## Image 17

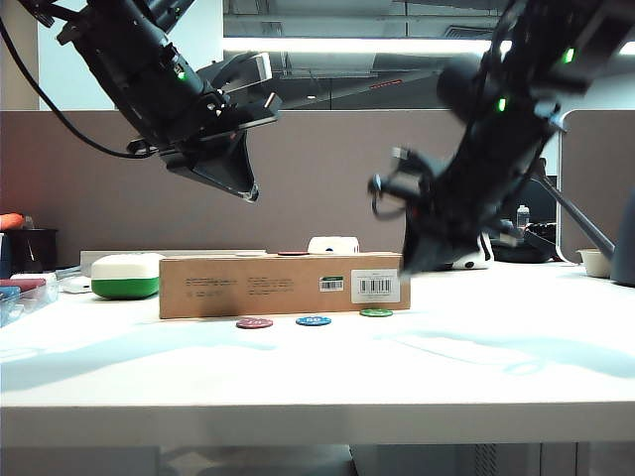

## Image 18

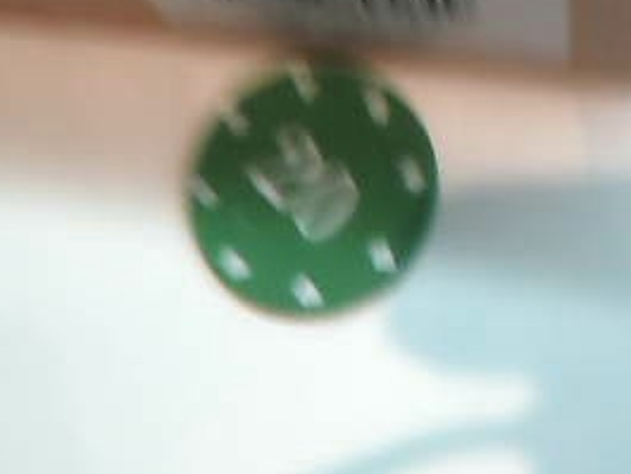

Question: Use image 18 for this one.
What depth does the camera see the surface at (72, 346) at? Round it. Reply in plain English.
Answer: Looks like 0.16 metres.

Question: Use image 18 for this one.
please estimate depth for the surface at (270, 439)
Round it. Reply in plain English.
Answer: I'd estimate 0.15 metres.

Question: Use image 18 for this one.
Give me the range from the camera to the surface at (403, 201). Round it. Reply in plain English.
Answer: 0.15 metres or so.

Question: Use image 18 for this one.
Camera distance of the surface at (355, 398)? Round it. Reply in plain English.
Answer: It's roughly 0.15 metres from the lens.

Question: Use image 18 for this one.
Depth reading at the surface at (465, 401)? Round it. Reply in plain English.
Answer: 0.15 metres or so.

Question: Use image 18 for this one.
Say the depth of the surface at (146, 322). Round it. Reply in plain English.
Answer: Somewhere near 0.16 metres.

